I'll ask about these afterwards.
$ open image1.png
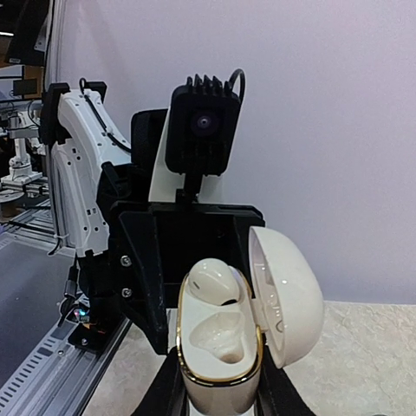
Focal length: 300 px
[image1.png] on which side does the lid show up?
right
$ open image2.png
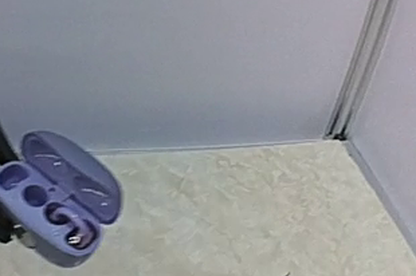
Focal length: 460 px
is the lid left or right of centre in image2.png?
left
